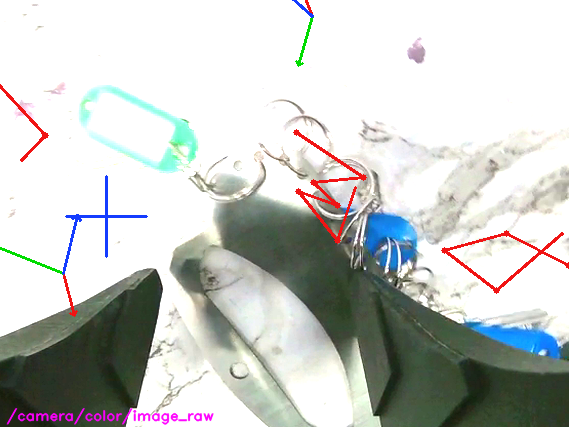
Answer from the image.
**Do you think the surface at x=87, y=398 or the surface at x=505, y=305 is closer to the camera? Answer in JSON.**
{"estimate": "surface at x=87, y=398"}

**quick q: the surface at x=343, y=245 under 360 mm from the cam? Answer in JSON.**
{"estimate": true}

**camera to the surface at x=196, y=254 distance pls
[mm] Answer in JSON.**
{"estimate_mm": 164}

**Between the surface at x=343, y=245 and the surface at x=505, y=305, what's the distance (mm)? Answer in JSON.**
{"estimate_mm": 76}

